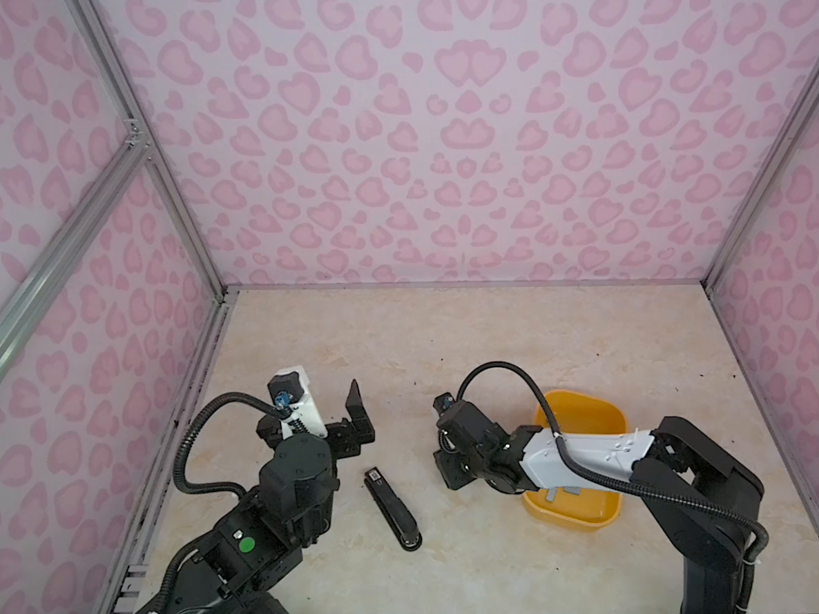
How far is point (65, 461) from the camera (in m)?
0.785
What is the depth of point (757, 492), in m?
0.516
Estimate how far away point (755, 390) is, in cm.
109.6
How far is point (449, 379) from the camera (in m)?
1.063
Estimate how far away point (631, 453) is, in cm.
53.7
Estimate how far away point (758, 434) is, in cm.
98.8
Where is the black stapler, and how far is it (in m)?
(400, 518), 0.858 m
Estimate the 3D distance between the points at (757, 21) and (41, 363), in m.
1.220
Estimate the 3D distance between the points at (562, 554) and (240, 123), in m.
0.951
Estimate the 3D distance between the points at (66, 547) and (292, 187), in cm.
73.3
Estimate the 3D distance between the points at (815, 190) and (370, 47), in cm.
84.2
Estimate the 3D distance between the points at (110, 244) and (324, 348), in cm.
43.5
